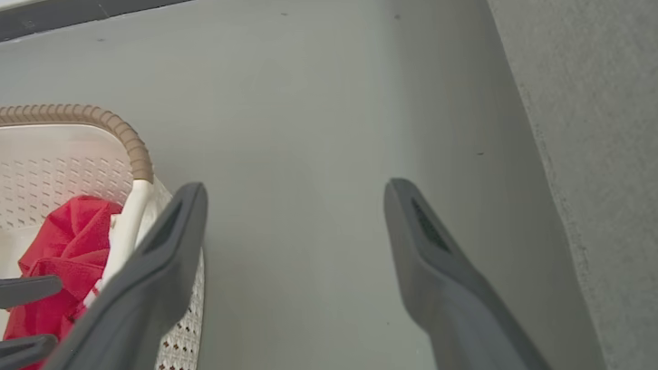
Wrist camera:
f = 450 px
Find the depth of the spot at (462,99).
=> 40.1 cm
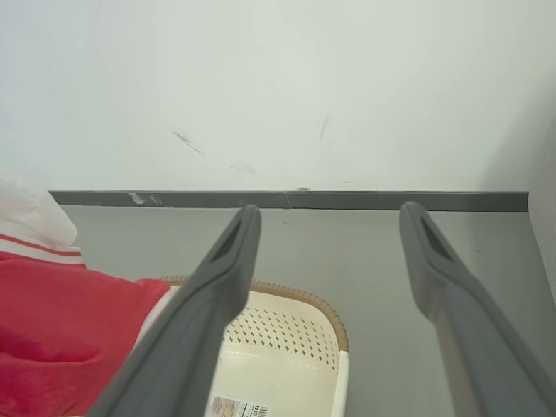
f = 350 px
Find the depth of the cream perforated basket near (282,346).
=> 46.6 cm
